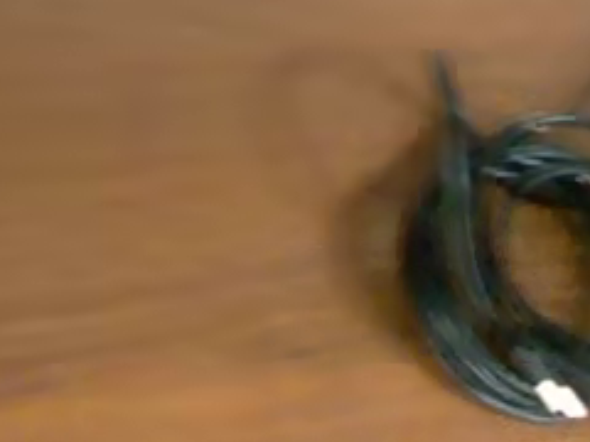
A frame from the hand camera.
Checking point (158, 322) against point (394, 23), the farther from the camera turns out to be point (394, 23).
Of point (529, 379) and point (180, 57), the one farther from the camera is point (180, 57).
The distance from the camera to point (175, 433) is 32.9 centimetres.
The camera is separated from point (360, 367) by 35.4 centimetres.
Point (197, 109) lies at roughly 40.7 centimetres from the camera.
